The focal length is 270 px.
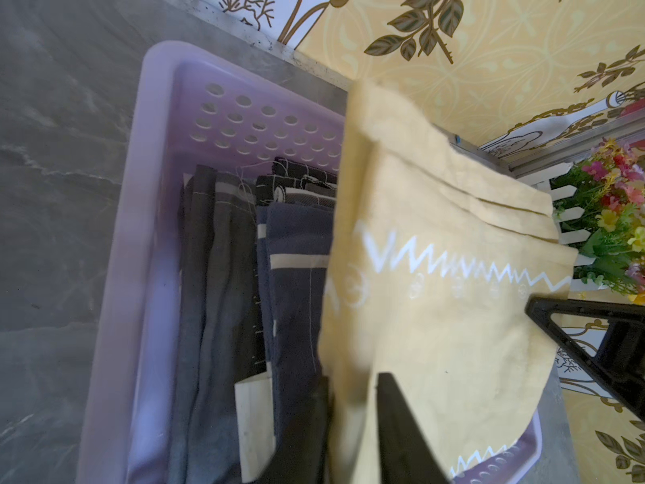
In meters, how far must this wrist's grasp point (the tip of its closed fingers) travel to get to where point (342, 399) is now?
0.009

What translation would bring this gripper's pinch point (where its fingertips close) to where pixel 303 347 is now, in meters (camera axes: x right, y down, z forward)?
(-0.020, 0.008, 0.061)

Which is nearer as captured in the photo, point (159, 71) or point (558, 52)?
point (159, 71)

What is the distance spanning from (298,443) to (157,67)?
14.4 cm

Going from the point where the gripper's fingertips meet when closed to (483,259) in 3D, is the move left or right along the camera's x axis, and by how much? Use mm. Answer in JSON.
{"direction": "right", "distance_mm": 95}

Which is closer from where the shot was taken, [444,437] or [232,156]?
[444,437]

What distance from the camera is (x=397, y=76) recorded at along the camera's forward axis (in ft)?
1.13

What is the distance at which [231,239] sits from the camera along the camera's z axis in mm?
179

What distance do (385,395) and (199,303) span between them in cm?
12.6

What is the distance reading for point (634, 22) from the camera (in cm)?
27.9

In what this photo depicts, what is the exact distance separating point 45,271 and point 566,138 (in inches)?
31.38

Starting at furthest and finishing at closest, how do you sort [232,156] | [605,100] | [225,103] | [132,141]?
[605,100] → [232,156] → [225,103] → [132,141]

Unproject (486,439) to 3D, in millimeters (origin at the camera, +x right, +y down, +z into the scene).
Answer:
(126, 141, 198)

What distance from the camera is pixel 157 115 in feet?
0.39

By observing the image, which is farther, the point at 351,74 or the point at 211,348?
the point at 351,74

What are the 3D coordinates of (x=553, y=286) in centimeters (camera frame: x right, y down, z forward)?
(19.4, 3.5, 20.8)

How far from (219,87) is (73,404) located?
16.9cm

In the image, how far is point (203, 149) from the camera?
7.65 inches

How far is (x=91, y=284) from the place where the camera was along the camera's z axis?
163 millimetres

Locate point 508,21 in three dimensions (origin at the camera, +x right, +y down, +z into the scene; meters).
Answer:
(0.209, -0.232, 0.277)

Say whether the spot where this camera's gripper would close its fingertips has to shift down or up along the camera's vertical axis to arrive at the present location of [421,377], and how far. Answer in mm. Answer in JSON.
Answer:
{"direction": "down", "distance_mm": 21}

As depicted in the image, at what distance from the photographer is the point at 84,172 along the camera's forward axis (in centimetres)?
17.0

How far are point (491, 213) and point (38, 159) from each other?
0.27 m

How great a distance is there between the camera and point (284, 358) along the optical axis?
14.7 cm

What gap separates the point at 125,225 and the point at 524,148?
0.72 m

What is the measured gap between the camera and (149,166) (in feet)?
0.37

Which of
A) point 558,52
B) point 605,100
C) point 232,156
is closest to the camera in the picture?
point 232,156
